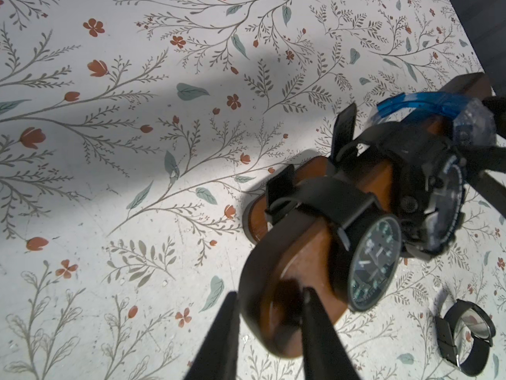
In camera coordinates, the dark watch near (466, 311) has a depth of 12.3 inches.
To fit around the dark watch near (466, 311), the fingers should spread 2.6 inches.
